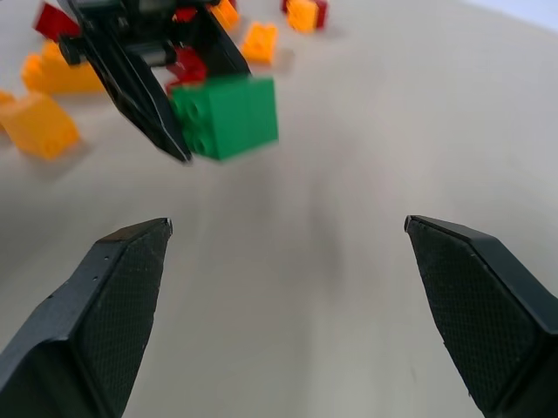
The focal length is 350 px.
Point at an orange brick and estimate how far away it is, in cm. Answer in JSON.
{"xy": [258, 47], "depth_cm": 32.5}
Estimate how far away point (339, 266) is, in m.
0.20
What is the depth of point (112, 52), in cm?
14.7
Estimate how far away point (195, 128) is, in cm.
14.9
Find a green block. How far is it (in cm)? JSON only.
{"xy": [227, 115], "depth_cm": 14.5}
